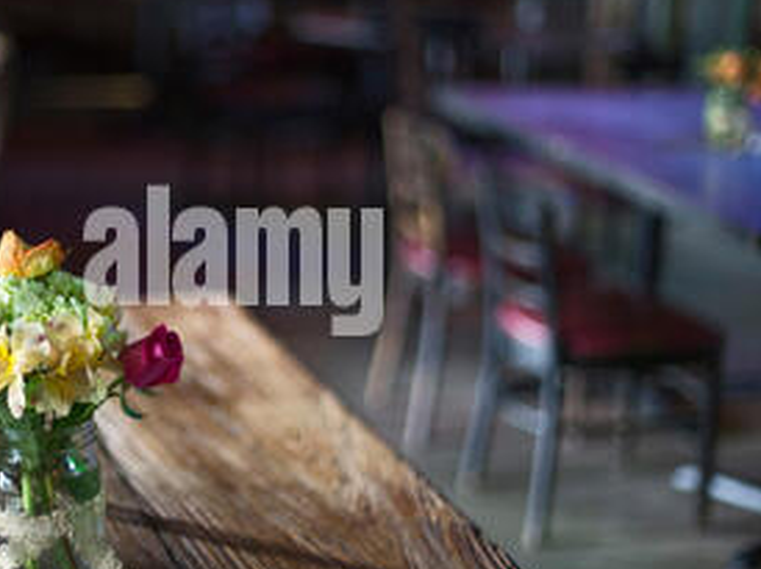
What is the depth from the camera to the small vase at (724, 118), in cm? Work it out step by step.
Edges: (726, 87), (726, 150)
Actual size parallel to the image plane ≈ 15.8 cm
Apparent size = 150 - 87 = 63 px
Focal length ≈ 1580 px
Depth = focal length * actual size / apparent size = 1580 * 15.8 / 63 = 396.3 cm
